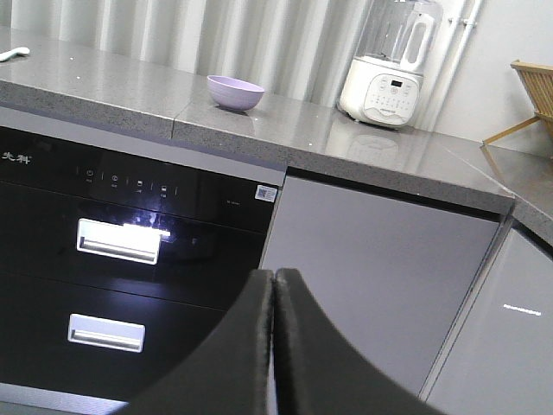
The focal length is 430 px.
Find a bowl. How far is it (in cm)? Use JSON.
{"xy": [235, 94], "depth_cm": 95.0}
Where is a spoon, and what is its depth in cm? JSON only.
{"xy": [20, 51], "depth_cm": 97.6}
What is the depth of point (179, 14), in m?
1.367
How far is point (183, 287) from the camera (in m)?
0.958
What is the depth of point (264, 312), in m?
0.092
